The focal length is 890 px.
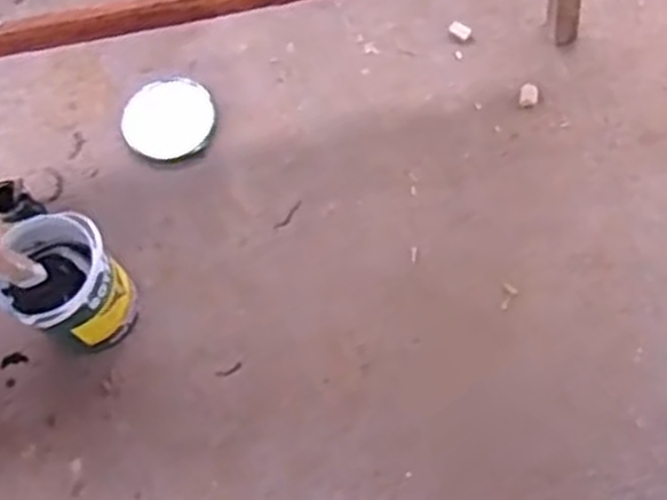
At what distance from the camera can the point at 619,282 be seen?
1531 millimetres

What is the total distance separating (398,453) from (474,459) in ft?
0.423

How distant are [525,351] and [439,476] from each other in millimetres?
264

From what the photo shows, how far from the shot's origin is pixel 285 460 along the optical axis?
4.881 feet

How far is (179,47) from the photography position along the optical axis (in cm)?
191.2

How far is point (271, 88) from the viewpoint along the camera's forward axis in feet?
5.868

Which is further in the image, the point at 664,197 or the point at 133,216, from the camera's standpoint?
the point at 133,216

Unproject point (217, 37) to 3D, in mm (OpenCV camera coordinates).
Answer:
(-235, -440, 1901)

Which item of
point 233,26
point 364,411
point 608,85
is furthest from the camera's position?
point 233,26

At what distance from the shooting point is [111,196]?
1.774 meters

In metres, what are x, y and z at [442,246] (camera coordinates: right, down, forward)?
(0.199, -0.006, 1.609)

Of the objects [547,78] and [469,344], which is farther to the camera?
[547,78]

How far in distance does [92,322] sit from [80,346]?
10.9cm

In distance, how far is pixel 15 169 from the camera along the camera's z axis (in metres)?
1.810

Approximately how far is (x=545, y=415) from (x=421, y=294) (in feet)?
1.003

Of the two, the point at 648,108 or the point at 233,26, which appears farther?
the point at 233,26

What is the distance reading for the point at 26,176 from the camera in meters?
1.803

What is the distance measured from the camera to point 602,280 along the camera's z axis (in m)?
1.539

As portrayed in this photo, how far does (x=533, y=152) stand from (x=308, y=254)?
46.3 centimetres

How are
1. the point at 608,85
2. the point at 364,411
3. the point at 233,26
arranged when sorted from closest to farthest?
1. the point at 364,411
2. the point at 608,85
3. the point at 233,26

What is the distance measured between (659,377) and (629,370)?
0.051m

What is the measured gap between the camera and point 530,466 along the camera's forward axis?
145.6cm

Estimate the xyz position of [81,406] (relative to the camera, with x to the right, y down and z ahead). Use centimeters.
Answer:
(-43.6, 27.6, 160.6)
